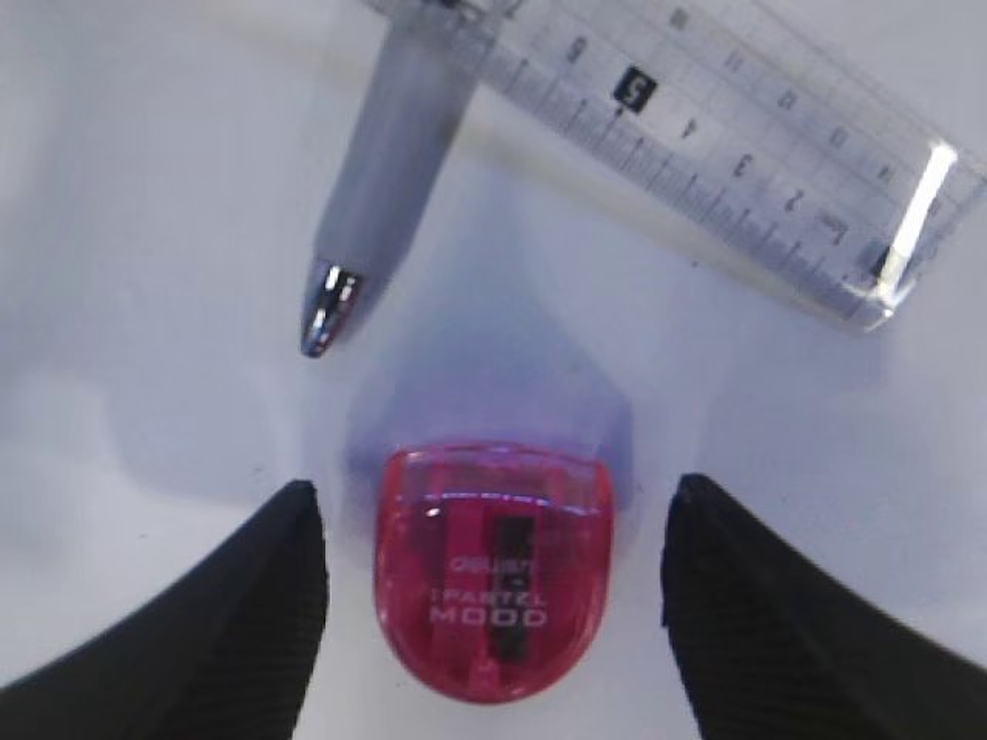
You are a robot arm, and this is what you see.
<question>Find the left/right offset of the grey pen relative to the tips of the gripper. I need it in centimeters.</question>
<answer>left: 1.4</answer>
<question>Check the wrist cam and decide if the hand goes up or down to aim at the grey pen.</question>
<answer>up</answer>
<question>For alignment with the red pencil sharpener, how should the TCP move sideways and vertically in the tool frame in centimeters?</question>
<answer>right: 0.1; down: 0.6</answer>
